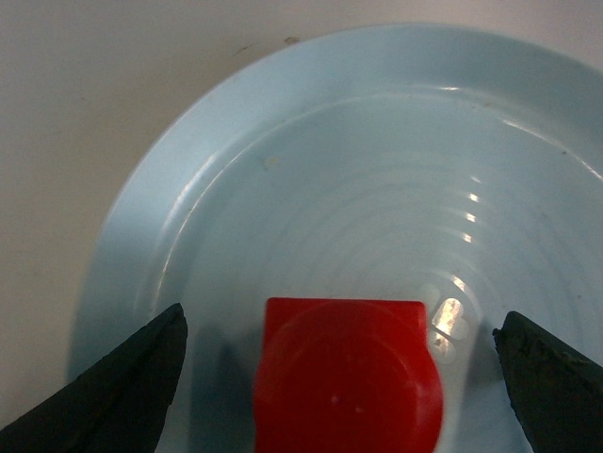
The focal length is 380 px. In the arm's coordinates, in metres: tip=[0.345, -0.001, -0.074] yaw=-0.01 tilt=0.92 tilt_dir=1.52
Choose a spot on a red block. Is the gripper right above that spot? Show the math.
Red block: at (348, 375)
Where the gripper would land: (342, 319)
Error right in the image: about -0.003 m
Error up in the image: about -0.015 m
Image right, in the arm's axes = (cos(yaw), sin(yaw)) = (cos(-0.01), sin(-0.01)) = (1.000, -0.010)
Image up, in the arm's axes = (-sin(yaw), cos(yaw)) = (0.010, 1.000)
Move = error right * image right + error up * image up = -0.003 * (1.000, -0.010) + (-0.015) * (0.010, 1.000) = (-0.003, -0.015) m
Goal = tip + move = (0.345, -0.001) + (-0.003, -0.015) = (0.342, -0.016) m
Distance to move = sqrt((-0.003)^2 + (-0.015)^2) = 0.015 m
Lined up (within 0.02 m)? 0.015 < 0.02, so yes
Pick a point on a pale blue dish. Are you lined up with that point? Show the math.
Pale blue dish: at (171, 217)
Where the gripper would land: (342, 319)
Error right in the image: about -0.051 m
Error up in the image: about 0.029 m
Image right, in the arm's axes = (cos(yaw), sin(yaw)) = (cos(-0.01), sin(-0.01)) = (1.000, -0.010)
Image up, in the arm's axes = (-sin(yaw), cos(yaw)) = (0.010, 1.000)
Move = error right * image right + error up * image up = -0.051 * (1.000, -0.010) + 0.029 * (0.010, 1.000) = (-0.051, 0.030) m
Goal = tip + move = (0.345, -0.001) + (-0.051, 0.030) = (0.294, 0.029) m
Distance to move = sqrt((-0.051)^2 + 0.030^2) = 0.059 m
Lined up (within 0.02 m)? 0.059 >= 0.02, so no
